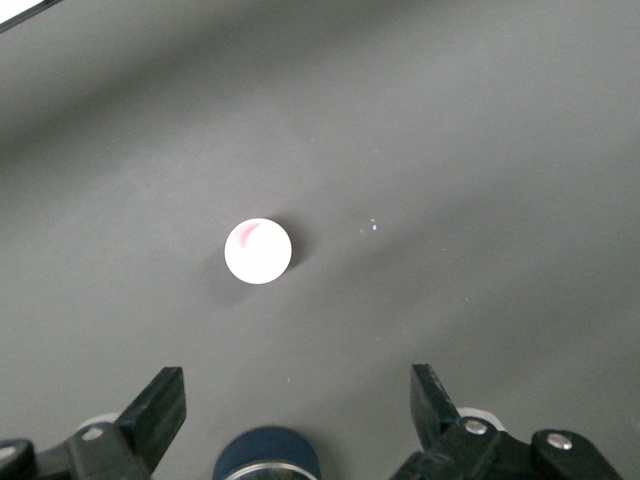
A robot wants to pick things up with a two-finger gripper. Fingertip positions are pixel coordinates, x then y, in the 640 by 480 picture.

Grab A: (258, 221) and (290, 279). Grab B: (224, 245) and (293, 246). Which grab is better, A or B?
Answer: B

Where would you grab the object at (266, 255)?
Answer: [[224, 238], [293, 252]]

